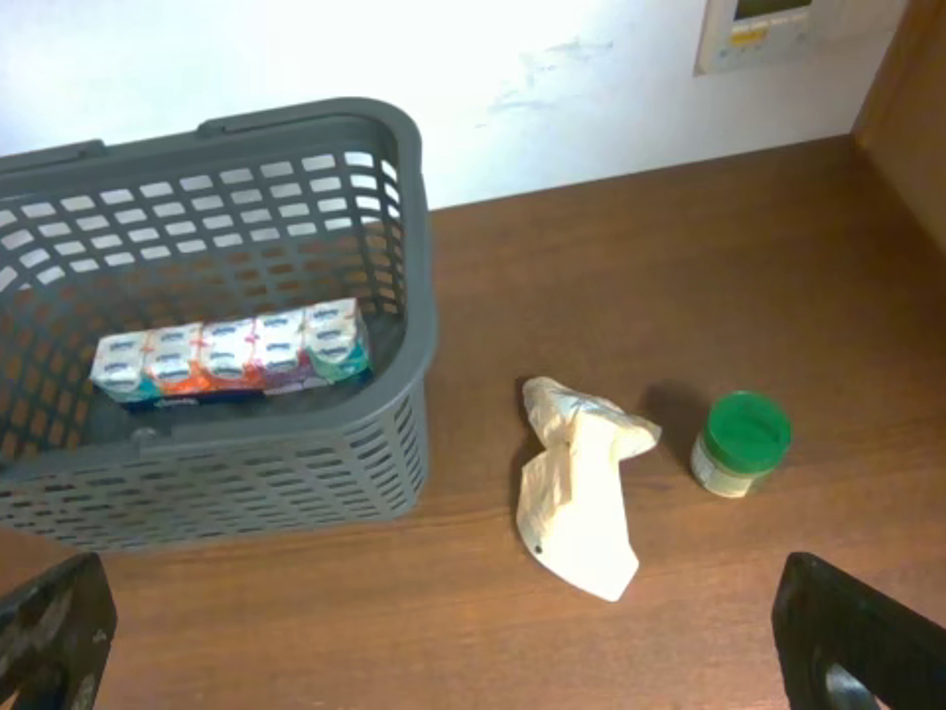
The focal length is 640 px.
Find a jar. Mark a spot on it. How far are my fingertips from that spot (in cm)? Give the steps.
Where the fingertips would meet: pixel (447, 588), depth: about 9.5 cm
Jar: pixel (745, 434), depth: about 52.3 cm
Forward = object depth - fingertip depth = 52.3 - 9.5 = 42.8 cm
Right of the fingertips: about 24.4 cm
Down from the fingertips: about 3.2 cm
Straight-line distance = sqrt(forward^2 + right^2 + down^2) = sqrt(42.8^2 + 24.4^2 + 3.2^2) = 49.4 cm
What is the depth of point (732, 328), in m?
0.679
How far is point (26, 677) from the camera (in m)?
0.076
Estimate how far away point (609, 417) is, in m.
0.578
